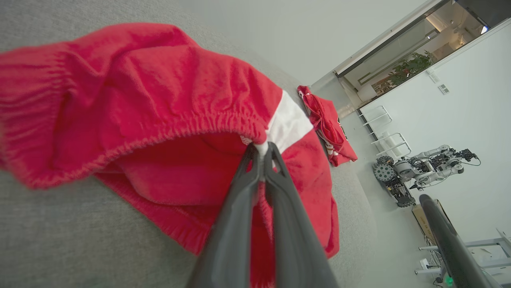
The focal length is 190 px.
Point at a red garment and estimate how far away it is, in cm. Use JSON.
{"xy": [130, 106], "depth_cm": 8.2}
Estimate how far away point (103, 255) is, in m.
0.095
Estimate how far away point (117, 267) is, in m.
0.097
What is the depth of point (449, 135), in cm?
256.7
